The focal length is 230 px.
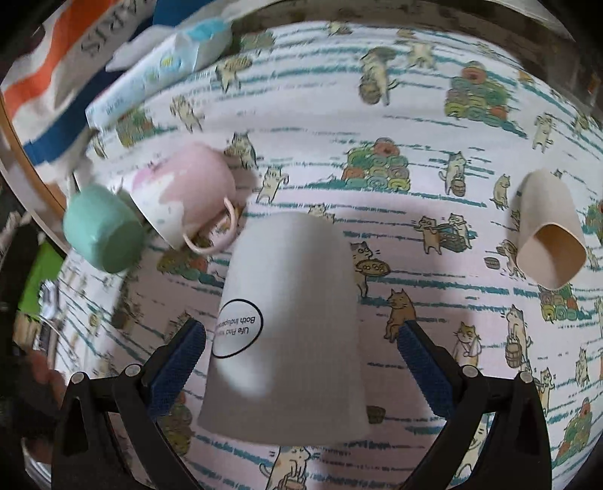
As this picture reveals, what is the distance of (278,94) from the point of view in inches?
6.93

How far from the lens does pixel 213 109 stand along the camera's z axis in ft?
0.638

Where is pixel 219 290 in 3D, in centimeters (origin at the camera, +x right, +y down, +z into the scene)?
(-7.2, 3.1, 19.3)

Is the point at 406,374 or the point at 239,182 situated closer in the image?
the point at 406,374

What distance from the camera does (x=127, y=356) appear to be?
0.165 m

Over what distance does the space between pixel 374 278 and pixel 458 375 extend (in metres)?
0.117

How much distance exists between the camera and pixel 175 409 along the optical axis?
0.435ft

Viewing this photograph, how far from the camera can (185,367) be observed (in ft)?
0.271

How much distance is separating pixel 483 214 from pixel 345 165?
0.162m

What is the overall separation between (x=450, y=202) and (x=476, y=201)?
0.122ft

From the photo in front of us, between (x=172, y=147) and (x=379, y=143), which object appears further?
(x=172, y=147)

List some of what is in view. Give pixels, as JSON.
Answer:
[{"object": "white cup", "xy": [290, 328]}, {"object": "tan paper cup", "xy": [550, 234]}]

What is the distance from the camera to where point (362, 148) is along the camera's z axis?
0.214 m

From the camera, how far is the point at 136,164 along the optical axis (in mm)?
272

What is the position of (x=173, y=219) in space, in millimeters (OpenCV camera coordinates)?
(-116, -31, 185)

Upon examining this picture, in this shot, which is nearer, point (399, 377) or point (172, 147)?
point (399, 377)

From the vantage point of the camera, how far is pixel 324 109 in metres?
0.184

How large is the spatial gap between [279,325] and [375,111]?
19.5 centimetres
